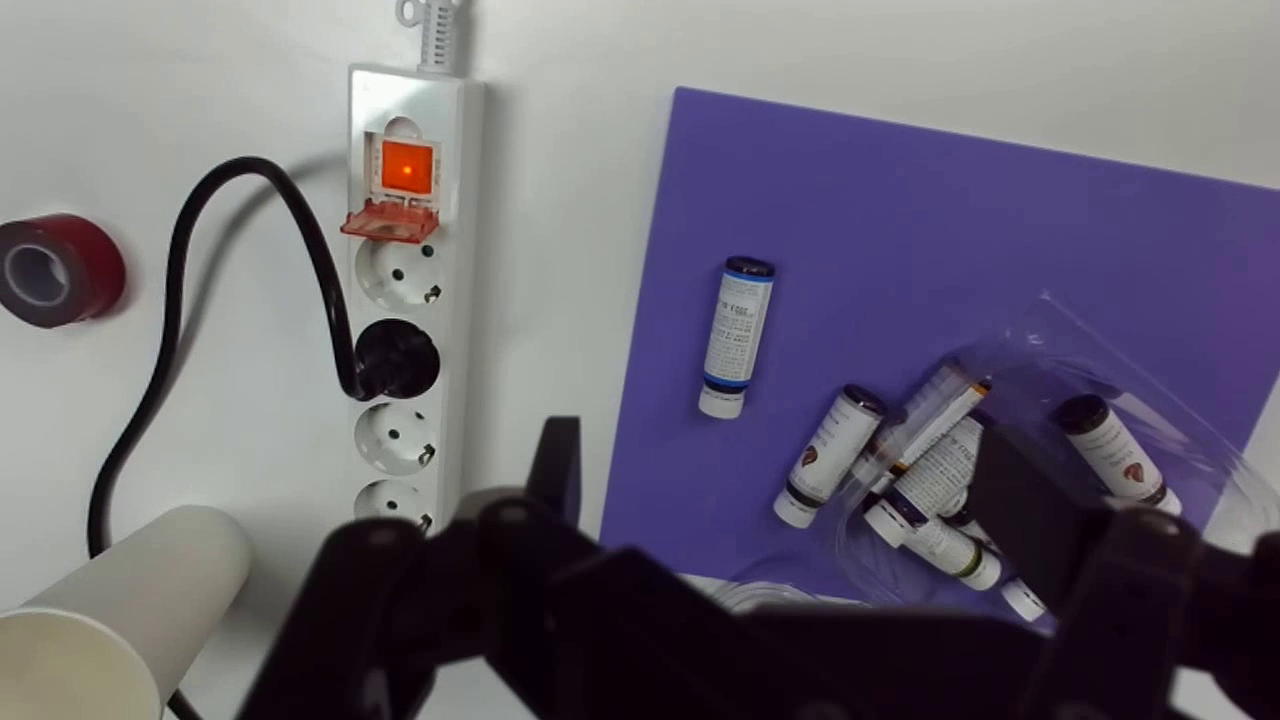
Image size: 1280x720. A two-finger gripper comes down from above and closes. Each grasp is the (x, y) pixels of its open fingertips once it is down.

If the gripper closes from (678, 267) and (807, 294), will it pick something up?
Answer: Yes

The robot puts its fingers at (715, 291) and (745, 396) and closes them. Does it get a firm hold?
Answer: No

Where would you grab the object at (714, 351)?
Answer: [[687, 328], [776, 343]]

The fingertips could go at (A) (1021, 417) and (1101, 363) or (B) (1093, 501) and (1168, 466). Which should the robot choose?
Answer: B

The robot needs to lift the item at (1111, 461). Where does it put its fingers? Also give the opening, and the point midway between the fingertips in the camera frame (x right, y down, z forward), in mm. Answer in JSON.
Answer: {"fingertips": [[1067, 476], [1146, 425]], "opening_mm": 45, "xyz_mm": [241, 46, 383]}

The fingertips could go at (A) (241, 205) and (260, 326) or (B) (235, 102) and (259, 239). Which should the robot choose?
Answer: B

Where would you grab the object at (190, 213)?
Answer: [[207, 150], [240, 236]]

